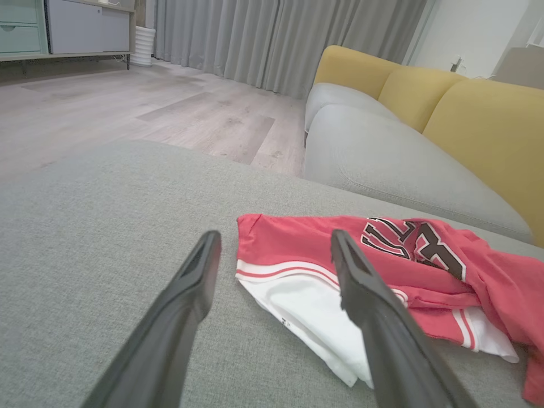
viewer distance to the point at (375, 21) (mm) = 3198
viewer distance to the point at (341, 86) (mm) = 2456
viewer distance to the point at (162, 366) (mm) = 58
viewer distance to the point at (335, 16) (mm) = 3230
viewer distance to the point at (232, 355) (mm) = 191
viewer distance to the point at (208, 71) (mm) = 3662
